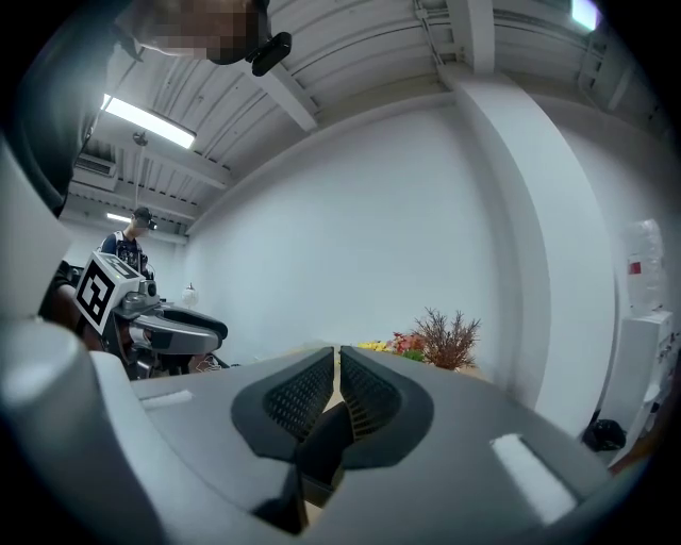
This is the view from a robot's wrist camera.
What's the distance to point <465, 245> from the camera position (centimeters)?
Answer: I'd estimate 80.2 cm.
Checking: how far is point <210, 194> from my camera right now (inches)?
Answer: It's about 97.7 in away.
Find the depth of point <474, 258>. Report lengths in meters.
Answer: Roughly 0.772 m.
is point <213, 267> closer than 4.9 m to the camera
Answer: yes
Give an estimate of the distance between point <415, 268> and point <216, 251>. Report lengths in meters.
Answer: Just about 2.600 m.
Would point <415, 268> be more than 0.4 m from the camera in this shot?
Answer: yes
